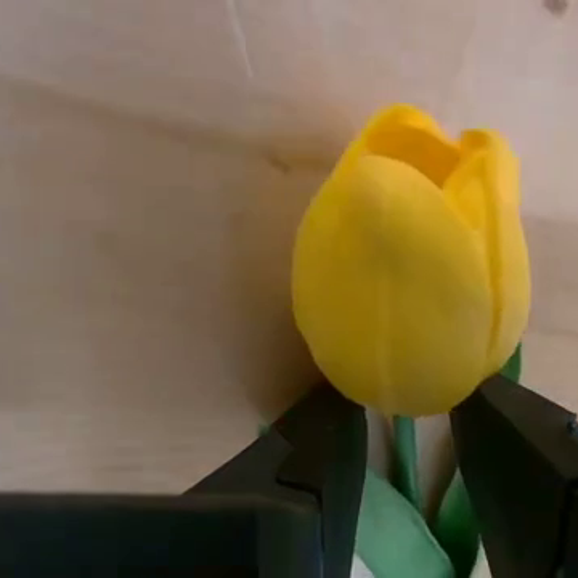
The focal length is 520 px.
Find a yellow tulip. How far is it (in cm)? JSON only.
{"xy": [410, 267], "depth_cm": 7.2}
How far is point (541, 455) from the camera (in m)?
0.06
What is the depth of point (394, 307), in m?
0.07
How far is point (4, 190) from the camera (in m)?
0.07
